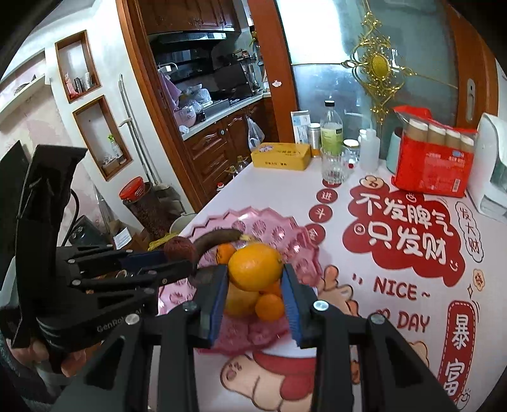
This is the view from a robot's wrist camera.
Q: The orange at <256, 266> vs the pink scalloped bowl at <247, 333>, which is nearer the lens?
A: the orange
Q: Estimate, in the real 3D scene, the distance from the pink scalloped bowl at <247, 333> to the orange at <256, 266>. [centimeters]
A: 19.4cm
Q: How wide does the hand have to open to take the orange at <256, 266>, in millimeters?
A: About 35mm, judging by the image.
